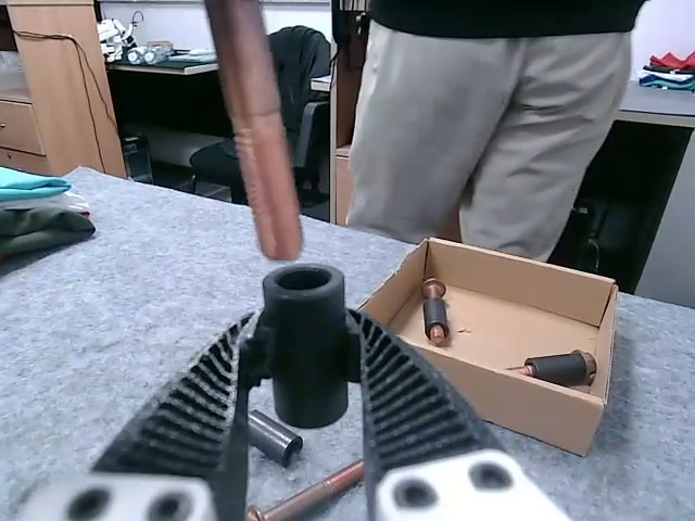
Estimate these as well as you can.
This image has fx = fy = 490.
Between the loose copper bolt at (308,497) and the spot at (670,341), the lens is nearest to the loose copper bolt at (308,497).
